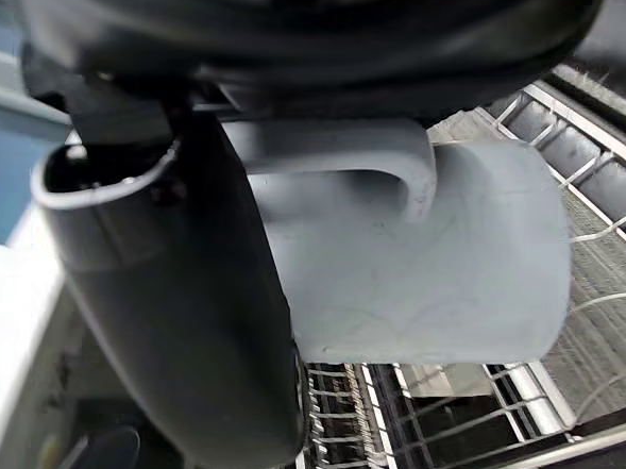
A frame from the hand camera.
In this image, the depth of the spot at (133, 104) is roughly 5 cm.
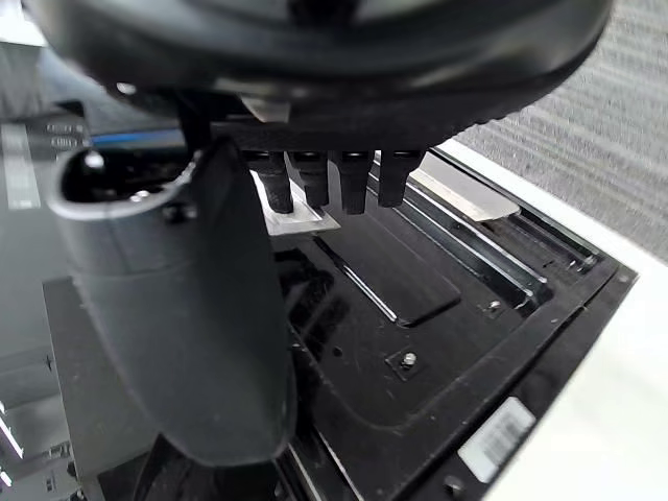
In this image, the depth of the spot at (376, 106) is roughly 5 cm.
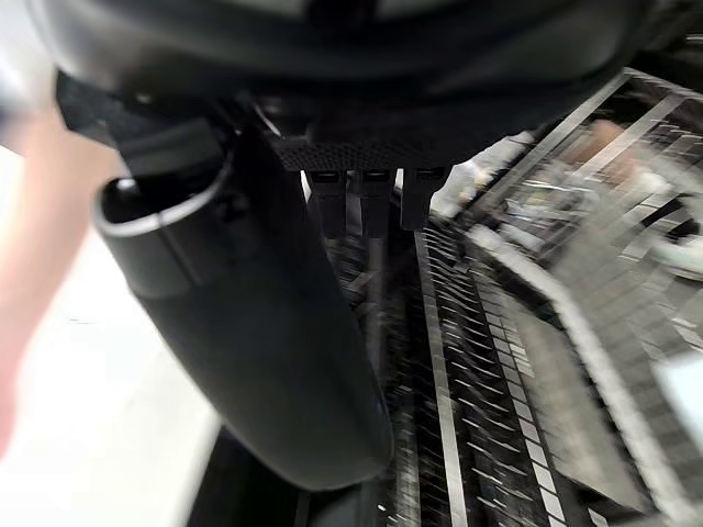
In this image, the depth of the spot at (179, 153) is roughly 5 cm.
